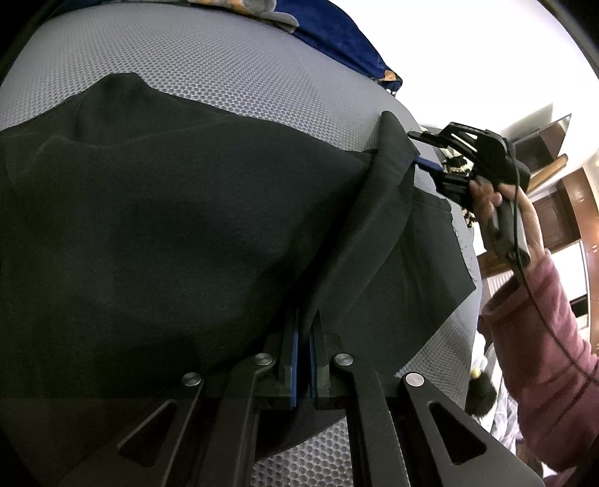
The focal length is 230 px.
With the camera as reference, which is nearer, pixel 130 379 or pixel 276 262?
pixel 130 379

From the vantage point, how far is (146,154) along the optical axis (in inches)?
3.63

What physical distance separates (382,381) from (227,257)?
8.8 cm

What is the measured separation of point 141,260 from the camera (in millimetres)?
85

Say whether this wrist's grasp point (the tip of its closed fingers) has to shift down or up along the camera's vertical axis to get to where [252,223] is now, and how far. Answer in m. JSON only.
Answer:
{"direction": "up", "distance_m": 0.051}

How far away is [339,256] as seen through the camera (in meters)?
0.148

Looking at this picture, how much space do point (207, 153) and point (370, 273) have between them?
0.433 feet

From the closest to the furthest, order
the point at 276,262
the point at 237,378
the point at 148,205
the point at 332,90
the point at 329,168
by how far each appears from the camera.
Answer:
the point at 237,378
the point at 148,205
the point at 276,262
the point at 329,168
the point at 332,90

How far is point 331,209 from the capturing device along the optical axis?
16.4 centimetres

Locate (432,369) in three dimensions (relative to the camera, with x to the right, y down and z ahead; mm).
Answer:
(141, 123, 194)

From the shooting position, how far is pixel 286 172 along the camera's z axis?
0.144m

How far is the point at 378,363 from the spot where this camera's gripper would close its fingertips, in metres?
0.078

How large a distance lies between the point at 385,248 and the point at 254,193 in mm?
108

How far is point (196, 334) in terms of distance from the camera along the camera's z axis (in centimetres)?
9.3

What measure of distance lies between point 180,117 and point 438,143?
11.74 inches

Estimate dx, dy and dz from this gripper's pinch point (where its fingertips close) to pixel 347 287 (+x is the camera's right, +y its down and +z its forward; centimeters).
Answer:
(3.1, -1.3, 1.8)

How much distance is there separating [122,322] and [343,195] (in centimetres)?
16.7

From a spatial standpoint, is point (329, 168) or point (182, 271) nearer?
point (182, 271)

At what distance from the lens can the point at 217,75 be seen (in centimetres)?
15.4

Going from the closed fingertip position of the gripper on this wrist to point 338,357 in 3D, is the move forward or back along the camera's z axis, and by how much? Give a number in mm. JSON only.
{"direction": "back", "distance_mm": 52}

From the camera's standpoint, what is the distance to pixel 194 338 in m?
0.091

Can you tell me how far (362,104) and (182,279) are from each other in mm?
377

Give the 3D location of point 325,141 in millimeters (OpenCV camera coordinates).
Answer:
(25, -111, 209)

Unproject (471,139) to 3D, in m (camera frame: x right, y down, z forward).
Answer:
(0.215, -0.144, 0.203)

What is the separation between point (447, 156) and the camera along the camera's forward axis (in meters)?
0.728

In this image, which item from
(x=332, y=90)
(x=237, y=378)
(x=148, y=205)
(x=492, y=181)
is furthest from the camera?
(x=332, y=90)

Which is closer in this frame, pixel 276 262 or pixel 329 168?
pixel 276 262
